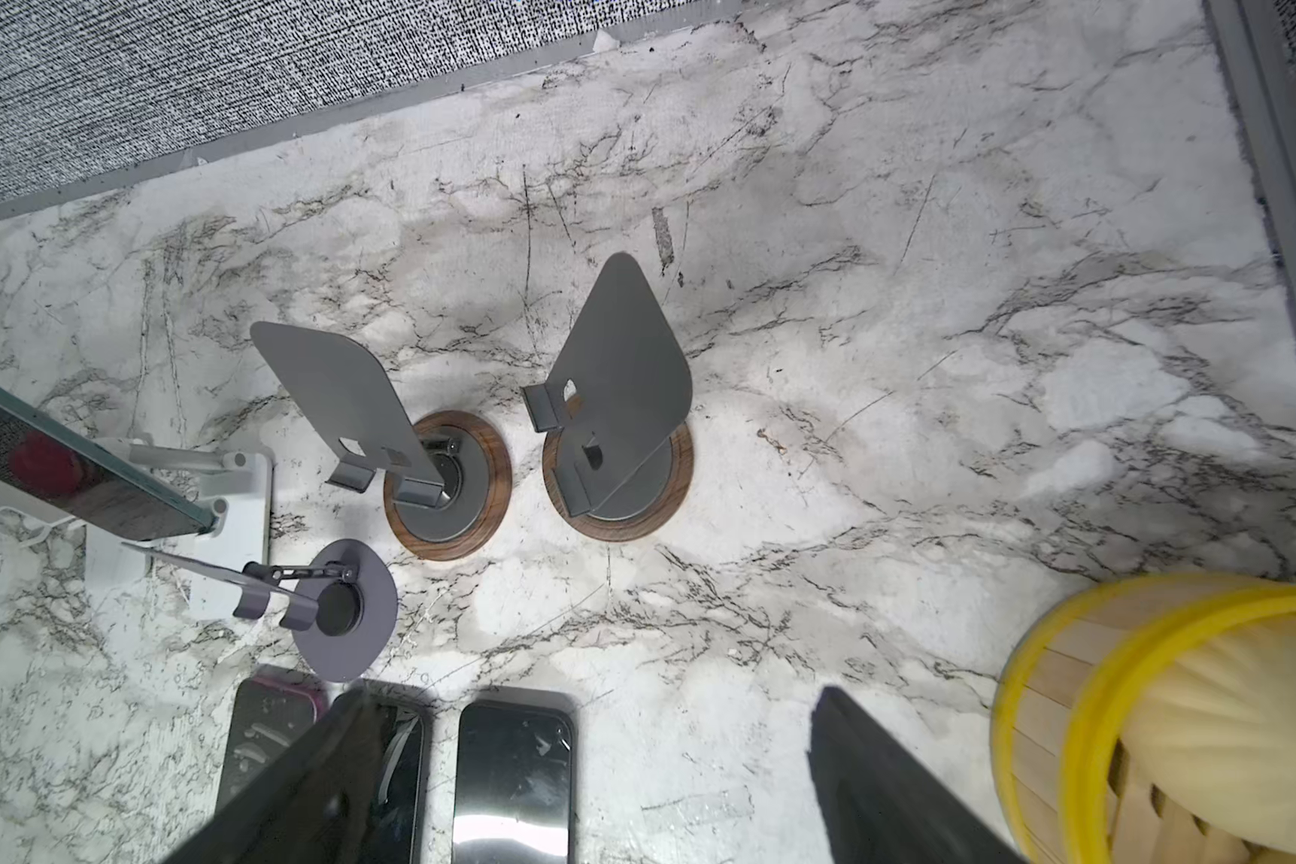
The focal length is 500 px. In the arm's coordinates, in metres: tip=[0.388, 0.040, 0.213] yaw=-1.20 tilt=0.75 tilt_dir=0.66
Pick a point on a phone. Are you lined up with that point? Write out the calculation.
Phone: pixel (517, 741)
Where the gripper would land, going straight down: (687, 626)
Gap right in the picture: about -0.099 m
Gap up in the picture: about -0.060 m
Picture right, in the arm's axes = (cos(yaw), sin(yaw)) = (cos(-1.20), sin(-1.20)) = (0.362, -0.932)
Picture up, in the arm's axes = (-sin(yaw), cos(yaw)) = (0.932, 0.362)
Move = gap right * picture right + gap up * picture up = -0.099 * (0.362, -0.932) + (-0.060) * (0.932, 0.362) = (-0.092, 0.071) m
New position = tip + move = (0.388, 0.040) + (-0.092, 0.071) = (0.296, 0.111) m
Length of the move = sqrt((-0.092)^2 + 0.071^2) = 0.116 m
Lined up (within 0.02 m)? 0.116 >= 0.02, so no
